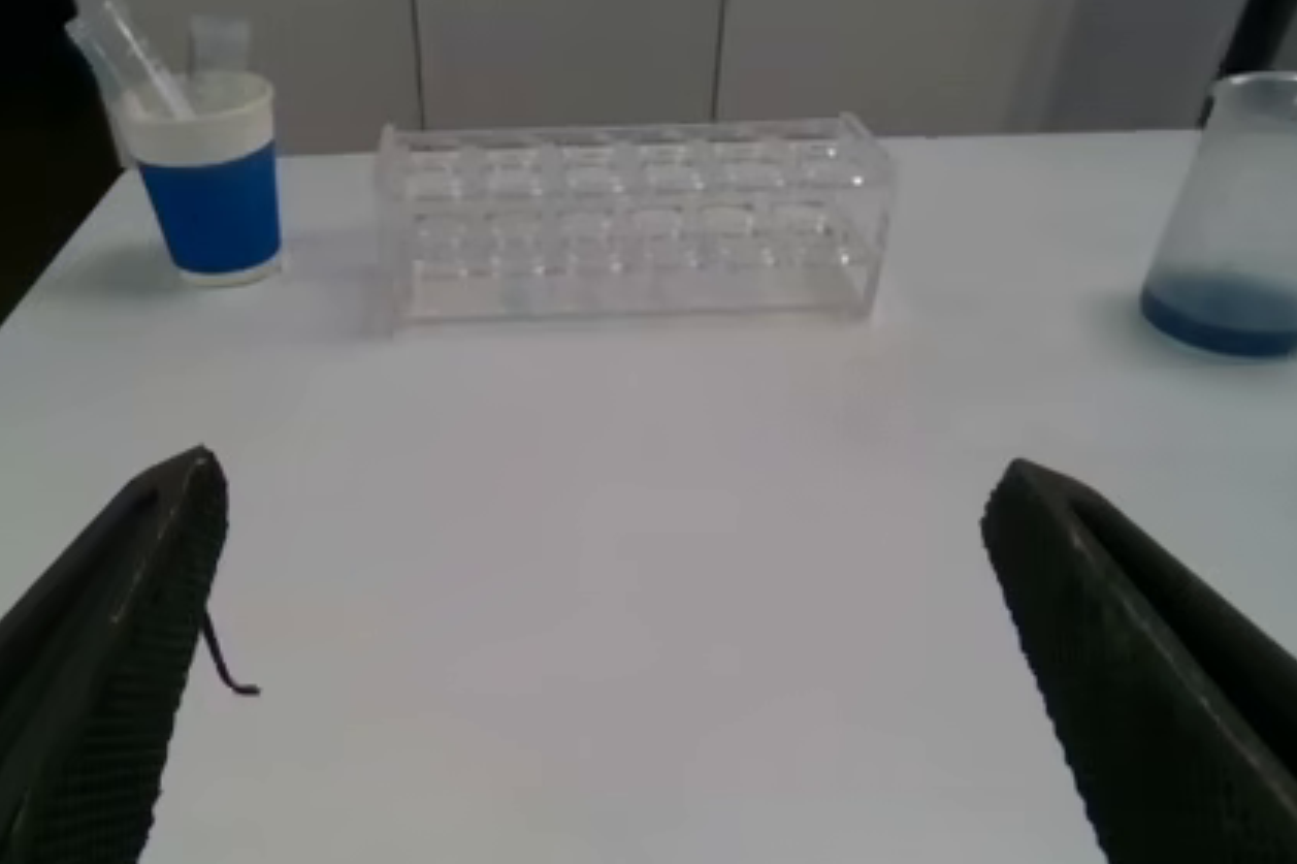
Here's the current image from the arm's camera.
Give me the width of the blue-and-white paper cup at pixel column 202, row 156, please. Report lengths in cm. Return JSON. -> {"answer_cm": 6.2}
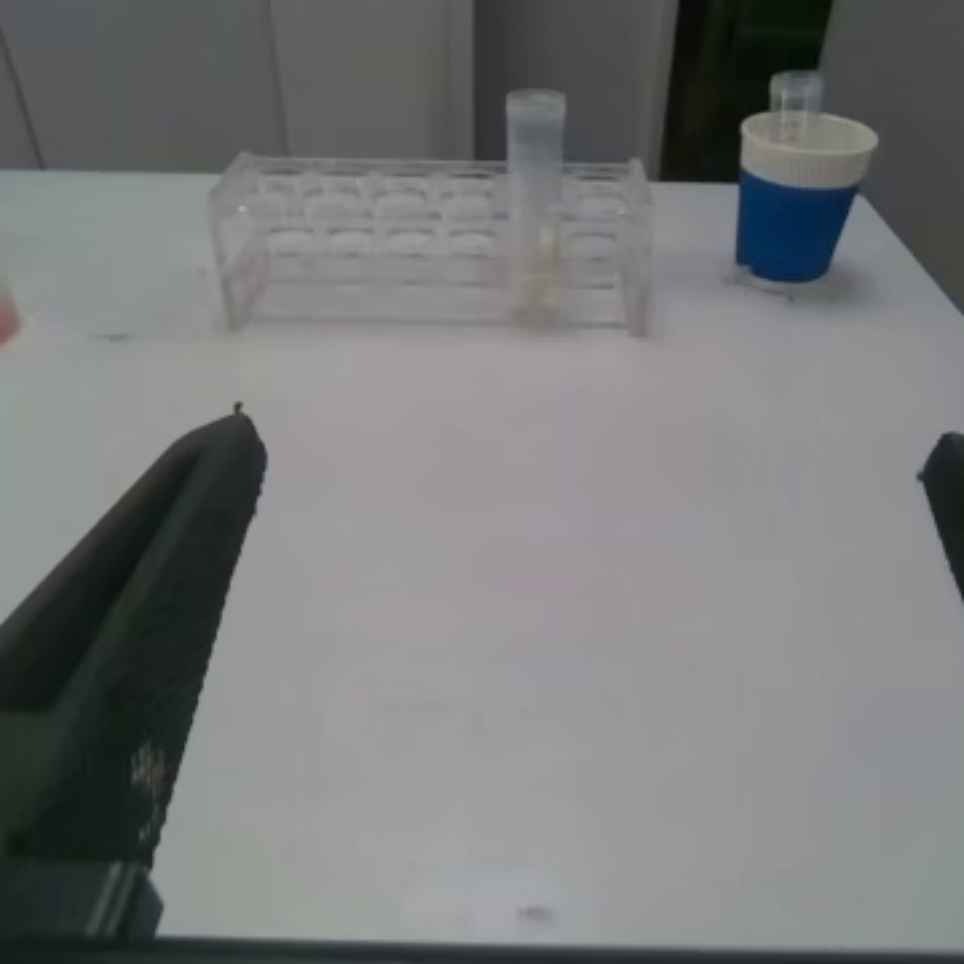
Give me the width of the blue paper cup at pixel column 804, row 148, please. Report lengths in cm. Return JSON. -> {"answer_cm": 6.4}
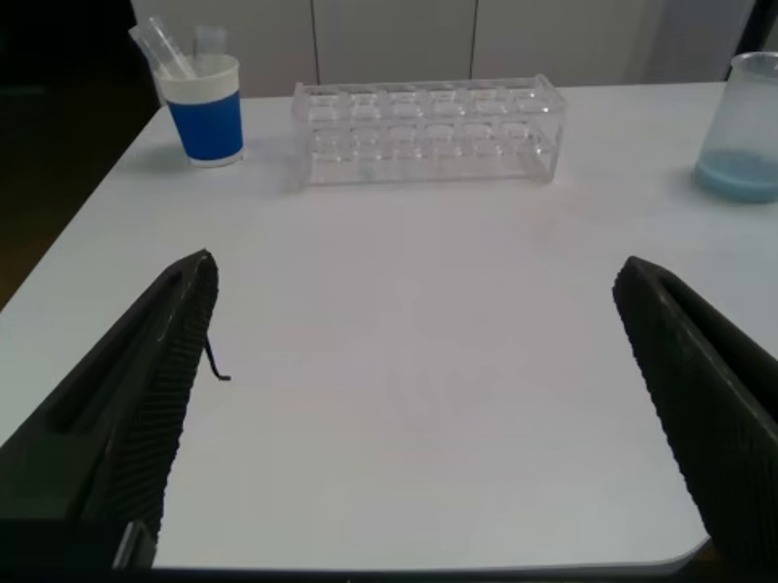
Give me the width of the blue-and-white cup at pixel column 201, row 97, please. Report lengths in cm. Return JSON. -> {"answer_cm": 6.4}
